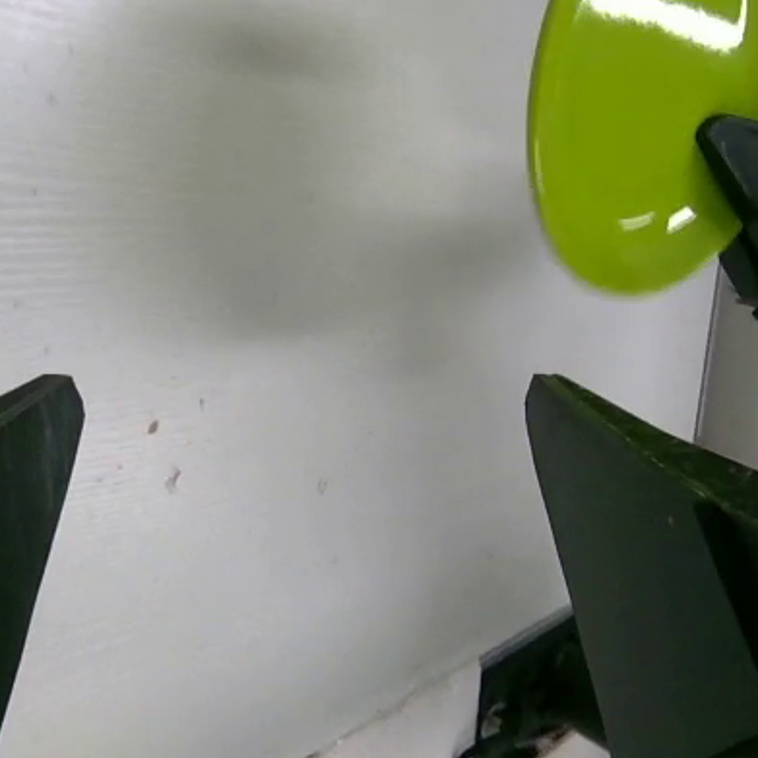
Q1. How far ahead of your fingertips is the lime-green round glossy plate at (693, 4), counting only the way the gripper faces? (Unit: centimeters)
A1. 15.9 centimeters

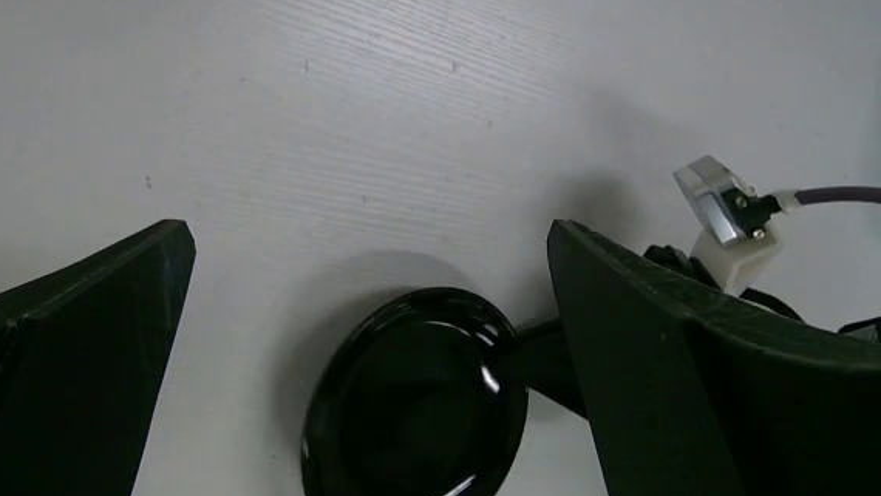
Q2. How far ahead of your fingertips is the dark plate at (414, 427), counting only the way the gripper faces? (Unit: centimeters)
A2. 2.0 centimeters

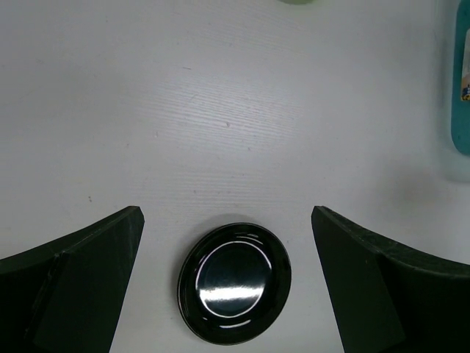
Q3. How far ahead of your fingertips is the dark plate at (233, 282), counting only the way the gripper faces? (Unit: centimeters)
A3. 4.4 centimeters

